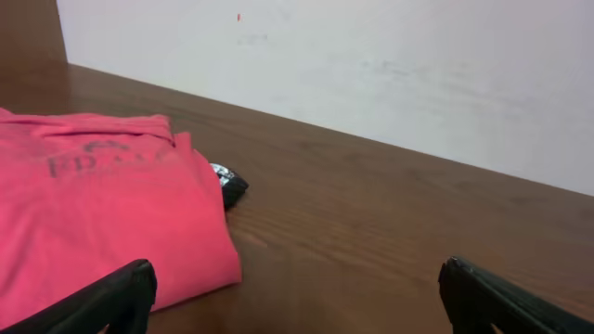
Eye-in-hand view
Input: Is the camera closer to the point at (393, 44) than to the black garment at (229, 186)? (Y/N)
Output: N.
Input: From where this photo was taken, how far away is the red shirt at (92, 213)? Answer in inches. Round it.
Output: 9
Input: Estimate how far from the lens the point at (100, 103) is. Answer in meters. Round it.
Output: 0.51
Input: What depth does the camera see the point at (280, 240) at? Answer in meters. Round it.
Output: 0.33
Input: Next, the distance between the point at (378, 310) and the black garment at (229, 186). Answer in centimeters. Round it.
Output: 20
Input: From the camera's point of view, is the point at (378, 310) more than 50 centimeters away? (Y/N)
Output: N.
